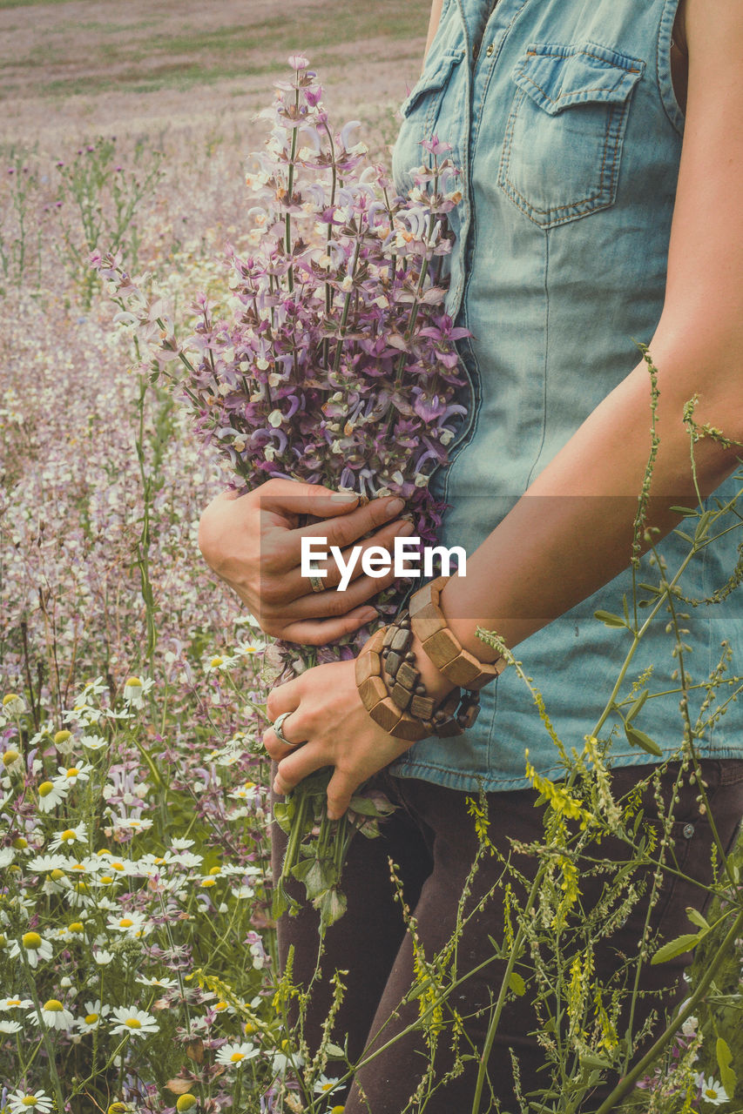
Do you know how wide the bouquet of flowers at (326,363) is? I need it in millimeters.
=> About 217 mm
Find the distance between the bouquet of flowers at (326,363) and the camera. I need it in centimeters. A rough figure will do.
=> About 104 cm
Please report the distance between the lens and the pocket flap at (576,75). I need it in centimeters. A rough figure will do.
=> About 95 cm
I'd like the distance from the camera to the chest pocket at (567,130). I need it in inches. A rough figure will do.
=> About 37 in
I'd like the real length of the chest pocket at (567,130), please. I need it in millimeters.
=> About 126 mm
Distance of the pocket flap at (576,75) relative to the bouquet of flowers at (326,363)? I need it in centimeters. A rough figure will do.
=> About 26 cm
